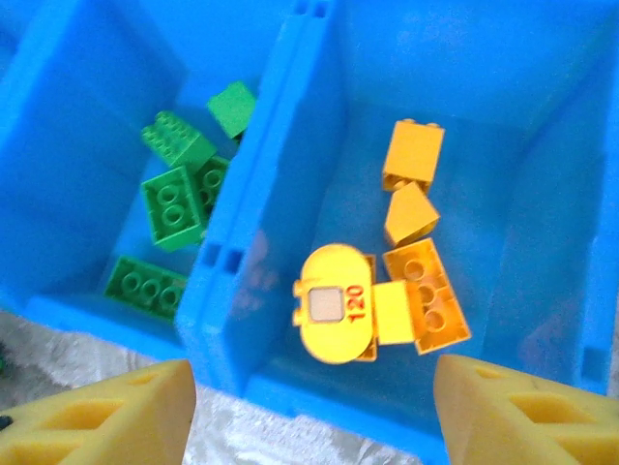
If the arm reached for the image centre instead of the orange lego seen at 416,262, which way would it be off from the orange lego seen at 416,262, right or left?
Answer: left
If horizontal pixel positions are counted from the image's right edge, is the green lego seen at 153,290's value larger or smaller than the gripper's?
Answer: larger
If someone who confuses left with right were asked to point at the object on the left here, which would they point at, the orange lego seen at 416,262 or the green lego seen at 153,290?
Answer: the orange lego
